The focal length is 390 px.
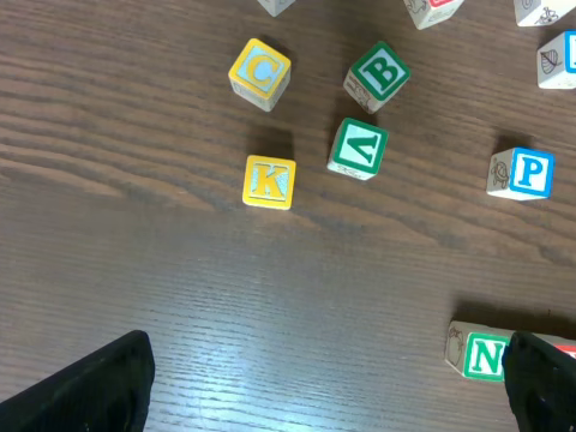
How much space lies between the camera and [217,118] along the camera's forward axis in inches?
10.79

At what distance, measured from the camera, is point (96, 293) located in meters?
0.270

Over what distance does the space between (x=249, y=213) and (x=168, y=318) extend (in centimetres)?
8.9

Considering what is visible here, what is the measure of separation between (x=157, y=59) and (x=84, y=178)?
9.4 centimetres

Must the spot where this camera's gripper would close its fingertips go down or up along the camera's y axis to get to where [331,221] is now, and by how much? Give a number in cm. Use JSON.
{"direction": "up", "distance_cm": 3.0}

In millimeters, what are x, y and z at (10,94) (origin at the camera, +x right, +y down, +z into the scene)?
(-182, -80, 273)

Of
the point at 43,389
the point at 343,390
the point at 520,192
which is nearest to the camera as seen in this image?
the point at 43,389

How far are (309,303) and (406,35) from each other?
206 millimetres

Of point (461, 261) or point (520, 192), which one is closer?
point (520, 192)

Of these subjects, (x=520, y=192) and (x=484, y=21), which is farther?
(x=484, y=21)

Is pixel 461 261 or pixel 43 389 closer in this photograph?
pixel 43 389

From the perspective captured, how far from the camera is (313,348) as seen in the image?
271 millimetres

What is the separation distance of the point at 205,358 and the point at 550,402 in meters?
0.233

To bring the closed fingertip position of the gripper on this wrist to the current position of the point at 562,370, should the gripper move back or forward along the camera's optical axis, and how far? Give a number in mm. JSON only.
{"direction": "back", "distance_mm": 26}

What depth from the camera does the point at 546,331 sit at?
0.274 meters

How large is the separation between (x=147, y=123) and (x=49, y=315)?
142mm

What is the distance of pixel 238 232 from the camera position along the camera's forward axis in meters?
0.272

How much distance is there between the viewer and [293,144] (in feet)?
0.900

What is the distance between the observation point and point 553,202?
0.906ft

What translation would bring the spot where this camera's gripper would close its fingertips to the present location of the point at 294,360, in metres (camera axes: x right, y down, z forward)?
(-0.003, 0.067, 0.176)

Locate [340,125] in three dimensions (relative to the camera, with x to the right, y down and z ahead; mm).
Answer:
(37, -64, 275)

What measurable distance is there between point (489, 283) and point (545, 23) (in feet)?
0.657

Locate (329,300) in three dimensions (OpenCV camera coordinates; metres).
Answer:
(0.029, 0.059, 0.272)

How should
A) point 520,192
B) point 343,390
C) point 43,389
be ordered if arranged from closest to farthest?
point 43,389
point 520,192
point 343,390

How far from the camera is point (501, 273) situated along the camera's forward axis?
0.900 feet

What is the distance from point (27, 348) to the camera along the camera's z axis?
0.269 metres

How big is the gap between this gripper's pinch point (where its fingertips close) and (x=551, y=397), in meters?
0.050
